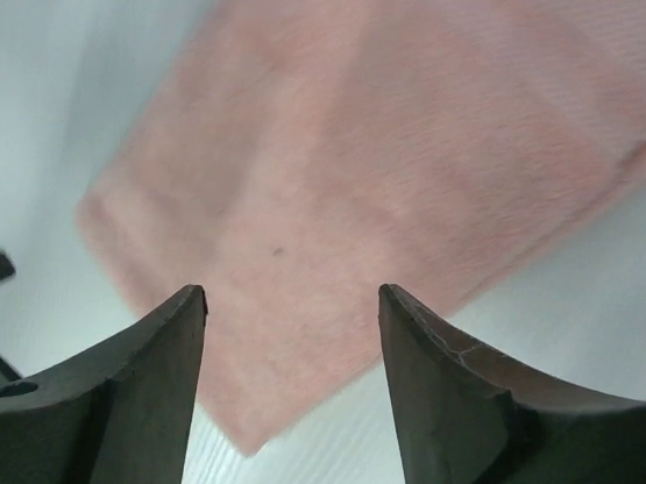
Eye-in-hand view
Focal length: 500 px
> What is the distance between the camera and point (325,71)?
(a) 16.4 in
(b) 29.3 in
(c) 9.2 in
(c)
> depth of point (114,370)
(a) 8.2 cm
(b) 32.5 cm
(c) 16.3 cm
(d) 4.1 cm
(a)
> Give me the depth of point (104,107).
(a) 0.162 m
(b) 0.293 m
(b)
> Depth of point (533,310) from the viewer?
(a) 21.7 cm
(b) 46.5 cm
(a)
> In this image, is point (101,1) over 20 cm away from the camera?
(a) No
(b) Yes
(b)
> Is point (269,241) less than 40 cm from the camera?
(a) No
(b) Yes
(b)
